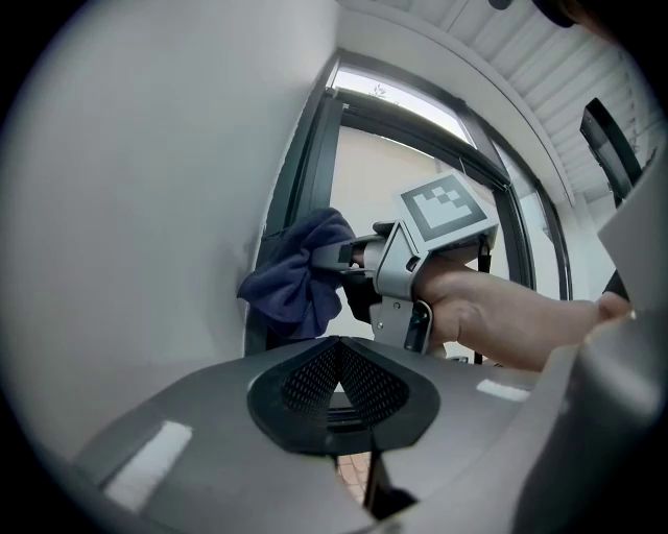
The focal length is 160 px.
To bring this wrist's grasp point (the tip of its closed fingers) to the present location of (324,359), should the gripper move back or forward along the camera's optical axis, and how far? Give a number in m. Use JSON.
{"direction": "back", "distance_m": 0.025}

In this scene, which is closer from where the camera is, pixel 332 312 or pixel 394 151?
pixel 332 312

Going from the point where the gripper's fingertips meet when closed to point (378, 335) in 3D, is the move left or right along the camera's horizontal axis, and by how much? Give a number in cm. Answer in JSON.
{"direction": "right", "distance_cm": 2.9}

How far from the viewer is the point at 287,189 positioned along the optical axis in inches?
9.16

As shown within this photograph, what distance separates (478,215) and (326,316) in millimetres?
173

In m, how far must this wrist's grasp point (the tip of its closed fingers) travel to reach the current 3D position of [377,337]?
0.032

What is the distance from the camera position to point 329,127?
284 mm

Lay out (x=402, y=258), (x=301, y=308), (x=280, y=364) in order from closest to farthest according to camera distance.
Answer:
(x=280, y=364) → (x=402, y=258) → (x=301, y=308)

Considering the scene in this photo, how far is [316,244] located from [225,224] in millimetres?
103

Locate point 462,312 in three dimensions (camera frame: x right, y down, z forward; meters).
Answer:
(0.097, 0.037, 0.097)

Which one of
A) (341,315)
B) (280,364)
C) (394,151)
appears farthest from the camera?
(394,151)

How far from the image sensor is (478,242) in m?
0.110

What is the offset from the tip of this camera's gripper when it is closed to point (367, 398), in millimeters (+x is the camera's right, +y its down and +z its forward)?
(11, 24, -38)

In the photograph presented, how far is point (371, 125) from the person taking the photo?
384 mm

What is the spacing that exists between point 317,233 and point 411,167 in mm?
444

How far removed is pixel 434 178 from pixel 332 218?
120mm

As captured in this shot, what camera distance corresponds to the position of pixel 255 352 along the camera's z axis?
0.180 meters

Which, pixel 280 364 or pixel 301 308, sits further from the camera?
pixel 301 308

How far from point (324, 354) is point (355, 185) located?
1.238 ft

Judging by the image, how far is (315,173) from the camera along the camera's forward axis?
0.252 meters

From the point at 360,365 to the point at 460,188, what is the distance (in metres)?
0.152

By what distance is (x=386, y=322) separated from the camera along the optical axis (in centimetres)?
12.1

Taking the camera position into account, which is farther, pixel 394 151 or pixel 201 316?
pixel 394 151

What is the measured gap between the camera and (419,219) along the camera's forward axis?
11.1cm

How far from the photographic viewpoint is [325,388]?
85 mm

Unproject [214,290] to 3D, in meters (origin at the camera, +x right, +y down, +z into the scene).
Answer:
(-0.118, 0.027, 0.132)

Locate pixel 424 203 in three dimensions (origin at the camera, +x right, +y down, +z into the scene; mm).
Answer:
(73, -48, 113)
